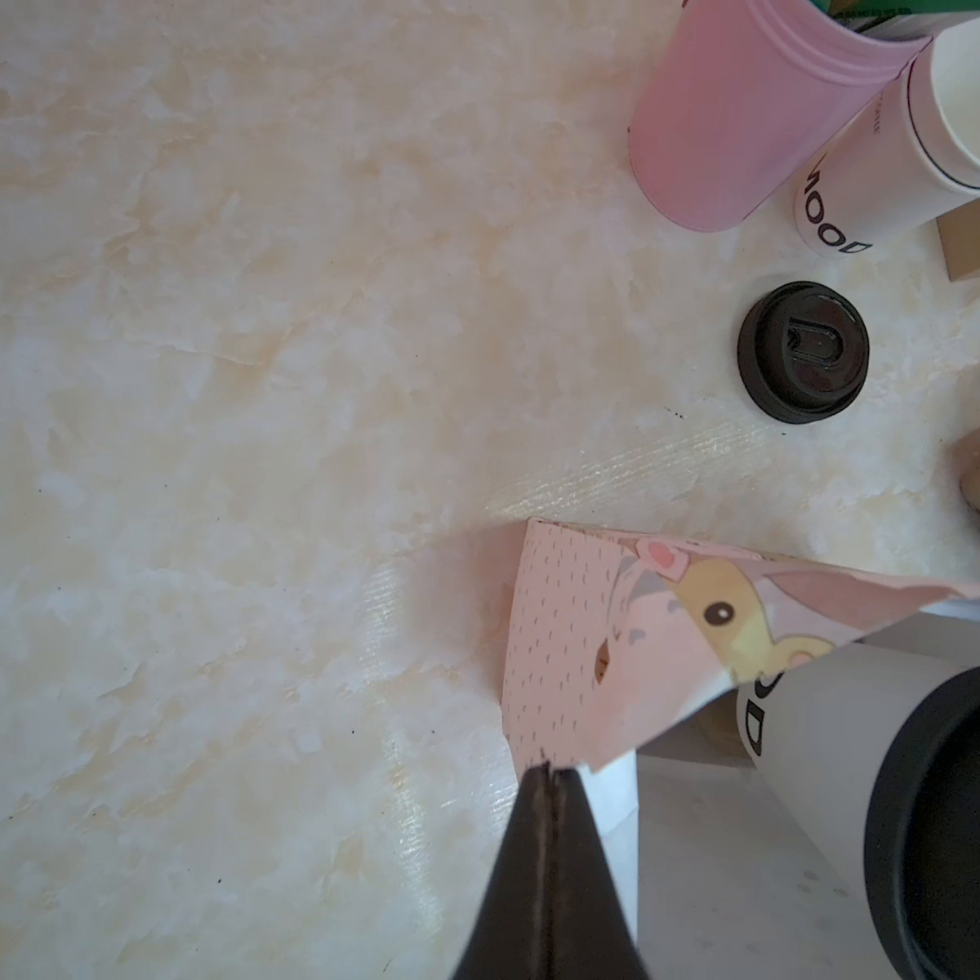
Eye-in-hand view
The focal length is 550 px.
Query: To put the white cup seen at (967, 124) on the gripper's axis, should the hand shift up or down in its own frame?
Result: up
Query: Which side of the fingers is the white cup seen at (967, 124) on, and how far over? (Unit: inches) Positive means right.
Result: 8.4
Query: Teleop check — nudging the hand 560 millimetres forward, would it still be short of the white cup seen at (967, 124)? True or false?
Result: False
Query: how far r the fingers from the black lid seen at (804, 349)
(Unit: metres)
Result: 0.341
